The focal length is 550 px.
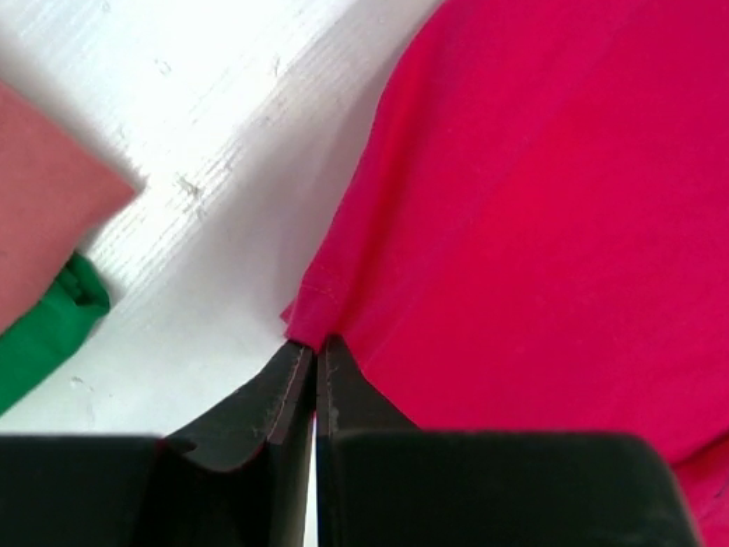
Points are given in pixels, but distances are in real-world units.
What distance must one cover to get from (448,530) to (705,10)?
276 mm

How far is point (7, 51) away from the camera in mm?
193

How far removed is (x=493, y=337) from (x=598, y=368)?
60 mm

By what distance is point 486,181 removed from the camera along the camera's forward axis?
237mm

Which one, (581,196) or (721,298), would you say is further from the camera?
(721,298)

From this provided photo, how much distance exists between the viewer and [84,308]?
199 millimetres

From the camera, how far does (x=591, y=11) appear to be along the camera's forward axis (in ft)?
0.742

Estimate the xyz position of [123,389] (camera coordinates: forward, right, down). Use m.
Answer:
(0.232, -0.105, 0.051)

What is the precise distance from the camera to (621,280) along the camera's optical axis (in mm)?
268

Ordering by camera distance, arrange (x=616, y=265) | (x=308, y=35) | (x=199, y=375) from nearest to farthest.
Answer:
(x=308, y=35) < (x=199, y=375) < (x=616, y=265)

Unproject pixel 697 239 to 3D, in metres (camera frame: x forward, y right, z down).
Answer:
(0.270, 0.160, -0.016)

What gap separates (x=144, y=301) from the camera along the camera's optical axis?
22.5 centimetres

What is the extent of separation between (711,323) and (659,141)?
9.8 cm

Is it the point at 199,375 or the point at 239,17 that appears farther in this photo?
the point at 199,375

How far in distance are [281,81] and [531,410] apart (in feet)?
0.638

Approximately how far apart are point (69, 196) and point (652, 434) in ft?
0.963

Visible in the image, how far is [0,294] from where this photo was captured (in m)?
0.177

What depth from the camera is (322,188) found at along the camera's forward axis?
8.96 inches

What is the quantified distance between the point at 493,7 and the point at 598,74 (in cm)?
5.7

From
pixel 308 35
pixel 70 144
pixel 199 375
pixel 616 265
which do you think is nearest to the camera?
pixel 70 144

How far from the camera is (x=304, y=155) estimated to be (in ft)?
0.732

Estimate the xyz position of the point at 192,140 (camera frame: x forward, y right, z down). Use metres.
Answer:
(0.214, -0.068, -0.053)
